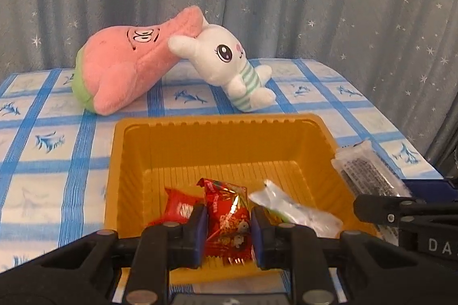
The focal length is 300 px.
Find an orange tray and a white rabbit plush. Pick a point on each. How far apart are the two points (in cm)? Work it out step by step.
Orange tray: at (243, 150), depth ≈ 40.0 cm
White rabbit plush: at (217, 55), depth ≈ 43.2 cm
Offset across the image ≈ 14.3 cm
Depth offset = 43.2 - 40.0 = 3.2 cm
Straight-line distance = √(offset across the image² + depth offset²) = √(14.3² + 3.2²) = 14.7 cm
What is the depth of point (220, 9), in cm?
65.2
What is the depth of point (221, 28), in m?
0.466
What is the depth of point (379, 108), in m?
1.100
